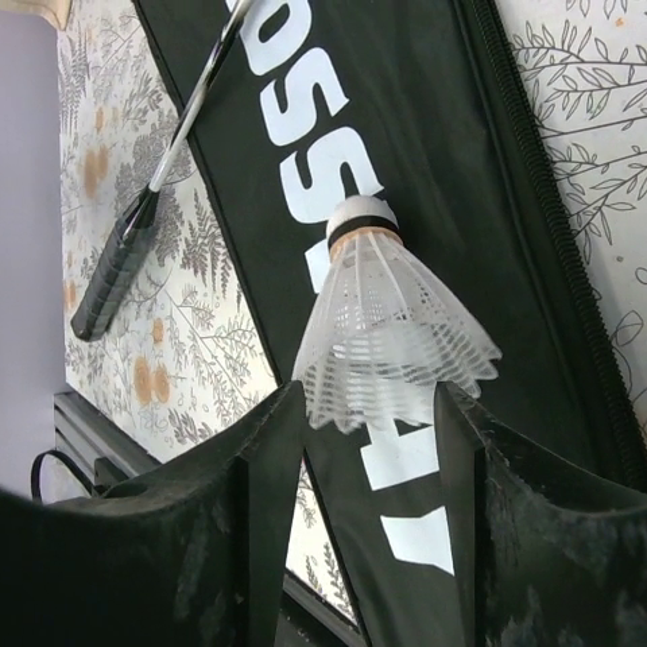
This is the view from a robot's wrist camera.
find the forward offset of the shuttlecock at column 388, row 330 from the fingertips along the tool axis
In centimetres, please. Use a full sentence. The forward offset of the shuttlecock at column 388, row 330 from the gripper's fingertips along the tool axis is 2 cm.
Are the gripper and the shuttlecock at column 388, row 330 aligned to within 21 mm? yes
